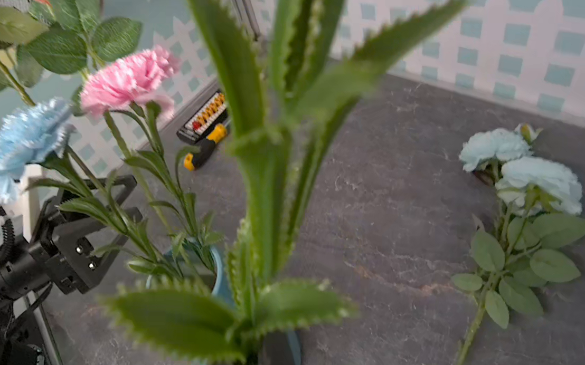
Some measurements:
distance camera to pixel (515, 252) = 45.0 cm.
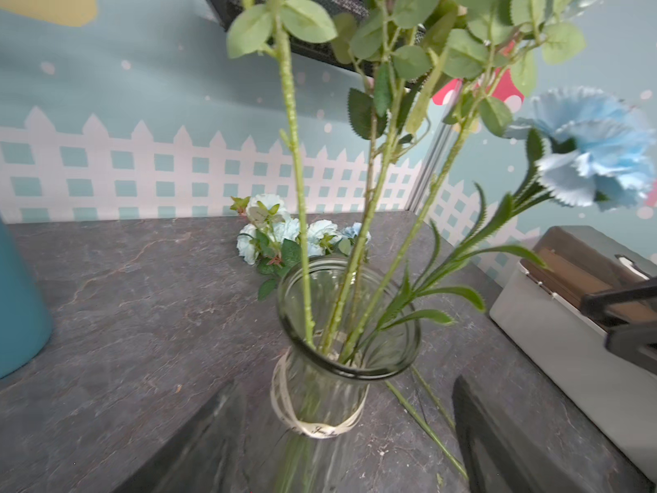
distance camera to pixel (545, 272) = 47.2 cm.
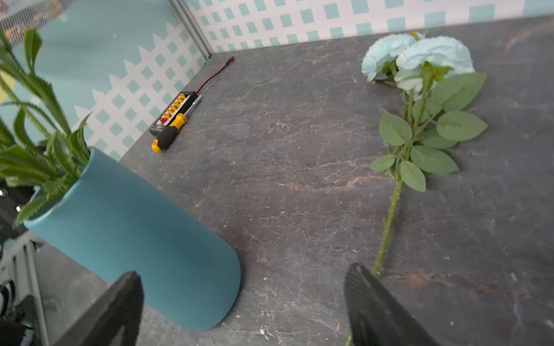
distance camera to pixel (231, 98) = 58.3 cm.
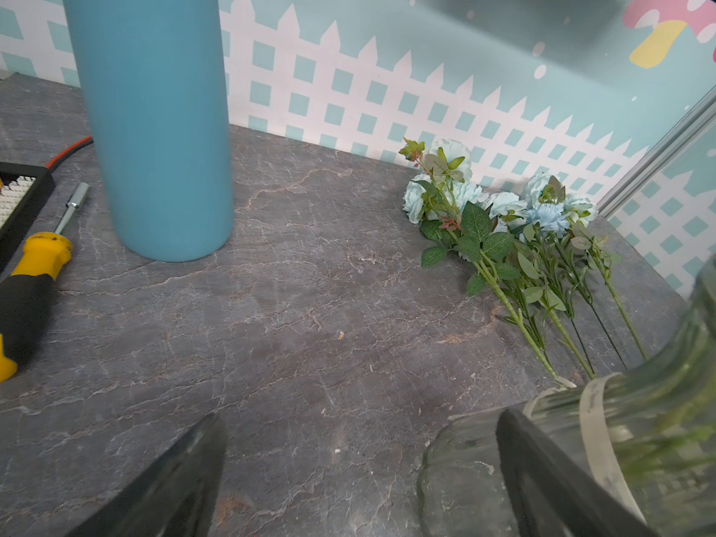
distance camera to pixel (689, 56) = 53.9 cm.
